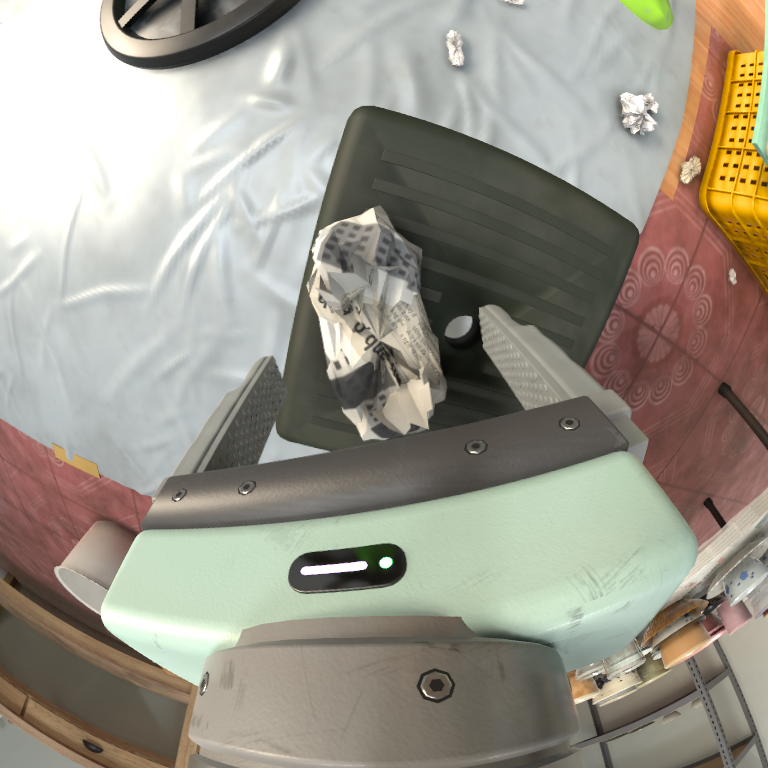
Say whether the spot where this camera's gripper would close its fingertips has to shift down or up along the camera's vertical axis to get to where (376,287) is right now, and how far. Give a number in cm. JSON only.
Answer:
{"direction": "up", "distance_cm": 3.3}

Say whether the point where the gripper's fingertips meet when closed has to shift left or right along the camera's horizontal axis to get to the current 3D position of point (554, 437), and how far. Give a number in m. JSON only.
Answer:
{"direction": "right", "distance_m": 0.037}

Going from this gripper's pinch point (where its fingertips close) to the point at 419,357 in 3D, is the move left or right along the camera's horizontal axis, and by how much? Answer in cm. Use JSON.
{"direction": "right", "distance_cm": 2.4}

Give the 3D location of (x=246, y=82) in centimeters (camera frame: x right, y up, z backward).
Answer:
(-18.1, 39.7, -32.0)

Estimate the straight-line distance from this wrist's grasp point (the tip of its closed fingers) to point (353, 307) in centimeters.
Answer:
2.8

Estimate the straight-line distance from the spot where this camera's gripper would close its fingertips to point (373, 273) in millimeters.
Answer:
41

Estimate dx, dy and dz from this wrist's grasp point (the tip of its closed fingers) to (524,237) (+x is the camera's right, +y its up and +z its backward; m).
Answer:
(0.098, 0.082, -0.027)

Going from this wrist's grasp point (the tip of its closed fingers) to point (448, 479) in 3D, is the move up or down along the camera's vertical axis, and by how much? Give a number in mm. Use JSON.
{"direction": "down", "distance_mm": 35}

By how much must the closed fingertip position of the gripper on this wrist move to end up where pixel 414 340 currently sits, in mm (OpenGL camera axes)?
(21, 8, -17)

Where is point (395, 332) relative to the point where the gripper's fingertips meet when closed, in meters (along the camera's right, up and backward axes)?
(0.010, 0.012, -0.015)

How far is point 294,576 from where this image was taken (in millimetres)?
49

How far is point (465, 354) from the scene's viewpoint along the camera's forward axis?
9.94 inches

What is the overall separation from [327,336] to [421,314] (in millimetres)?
56

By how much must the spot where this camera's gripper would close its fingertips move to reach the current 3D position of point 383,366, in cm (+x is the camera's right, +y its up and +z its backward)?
(0.3, -0.7, -2.4)

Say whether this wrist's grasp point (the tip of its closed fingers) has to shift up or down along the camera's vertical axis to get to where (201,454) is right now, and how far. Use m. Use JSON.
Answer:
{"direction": "down", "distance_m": 0.042}

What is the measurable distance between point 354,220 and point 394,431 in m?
0.13

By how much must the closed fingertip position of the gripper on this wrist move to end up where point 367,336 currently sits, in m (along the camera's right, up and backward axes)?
(-0.006, 0.009, -0.011)

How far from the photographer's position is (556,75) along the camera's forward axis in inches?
12.32

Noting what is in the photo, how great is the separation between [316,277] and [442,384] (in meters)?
0.10

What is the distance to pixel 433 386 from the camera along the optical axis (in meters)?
0.21
